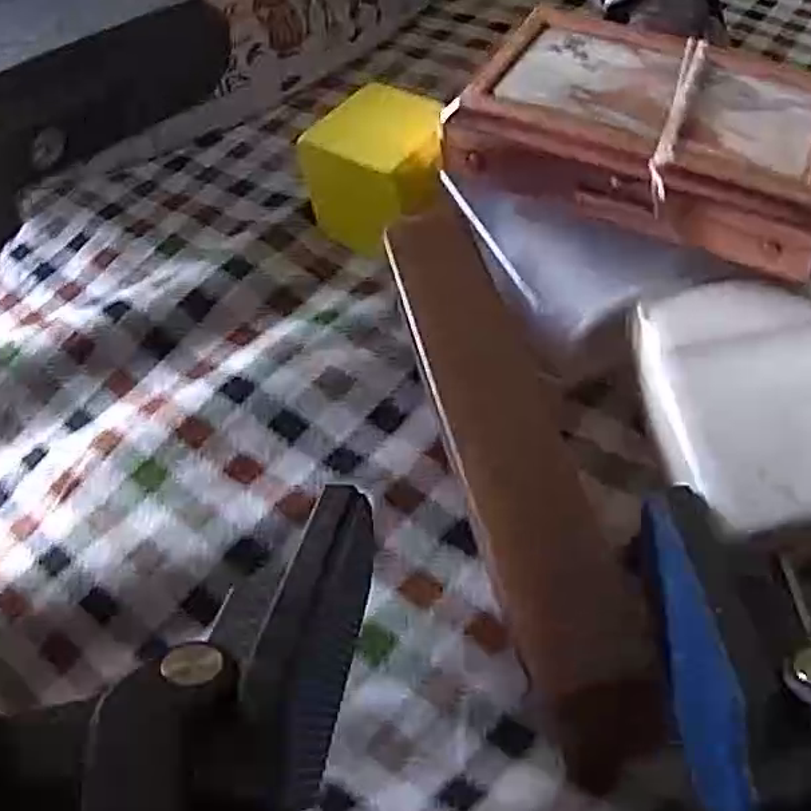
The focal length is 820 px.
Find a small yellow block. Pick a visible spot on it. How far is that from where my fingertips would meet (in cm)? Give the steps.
Where the fingertips would meet: at (507, 522), depth ≈ 12.9 cm
Small yellow block: at (368, 162), depth ≈ 16.3 cm
Forward = object depth - fingertip depth = 16.3 - 12.9 = 3.4 cm
Right of the fingertips ≈ -2.8 cm
Down from the fingertips ≈ -6.3 cm
Straight-line distance = √(forward² + right² + down²) = √(3.4² + (-2.8)² + (-6.3)²) = 7.7 cm
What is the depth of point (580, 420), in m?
0.15
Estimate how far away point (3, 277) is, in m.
0.19
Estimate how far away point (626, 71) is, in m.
0.15
